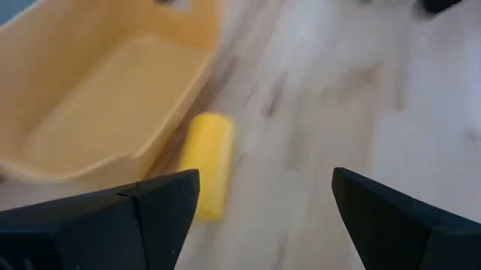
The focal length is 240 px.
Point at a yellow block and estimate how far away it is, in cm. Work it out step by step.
Position in the image: (207, 151)
Edge pixels: (195, 218), (214, 113)
Apparent span = √((214 - 195)² + (218 - 113)²) = 107 px
Physical span ≈ 6.6 cm
Distance from the camera = focal length · physical span / apparent span = 240 · 6.6 / 107 = 14.8 cm
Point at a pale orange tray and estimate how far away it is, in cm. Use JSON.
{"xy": [106, 59], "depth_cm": 19.6}
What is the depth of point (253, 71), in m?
0.212
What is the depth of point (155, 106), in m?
0.184
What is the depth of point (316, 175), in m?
0.168
